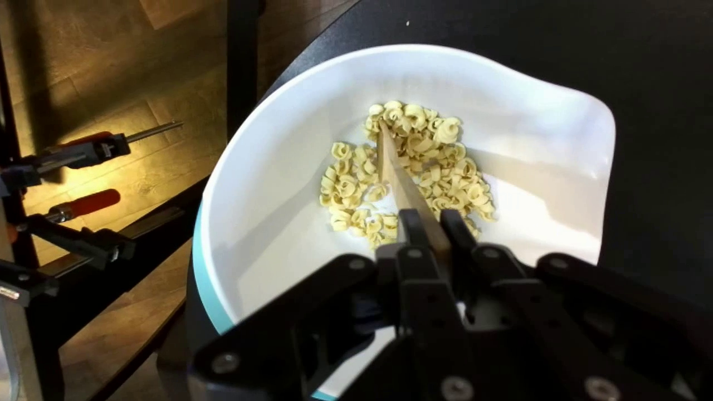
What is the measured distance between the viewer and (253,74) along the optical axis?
45.61 inches

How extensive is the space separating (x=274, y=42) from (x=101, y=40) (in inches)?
21.50

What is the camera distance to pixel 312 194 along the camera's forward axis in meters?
0.40

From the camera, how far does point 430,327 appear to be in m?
0.09

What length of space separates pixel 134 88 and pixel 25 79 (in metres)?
0.36

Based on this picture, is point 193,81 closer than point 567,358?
No

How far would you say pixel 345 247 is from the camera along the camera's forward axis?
0.43 meters

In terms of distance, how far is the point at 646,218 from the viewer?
42.2 centimetres

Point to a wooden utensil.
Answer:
(409, 191)

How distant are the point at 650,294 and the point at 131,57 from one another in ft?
4.76

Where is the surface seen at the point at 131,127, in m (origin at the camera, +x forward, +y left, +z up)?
(1.317, 0.734, 0.238)

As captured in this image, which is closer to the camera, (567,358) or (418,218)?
(567,358)

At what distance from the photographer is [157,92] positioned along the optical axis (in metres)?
1.27

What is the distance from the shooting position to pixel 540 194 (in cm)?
31.9

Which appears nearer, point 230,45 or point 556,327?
point 556,327

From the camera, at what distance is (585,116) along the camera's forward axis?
0.857 feet

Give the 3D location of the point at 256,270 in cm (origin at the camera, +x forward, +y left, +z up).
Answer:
(36.3, 9.2, -6.2)

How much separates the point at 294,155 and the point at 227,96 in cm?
93.9
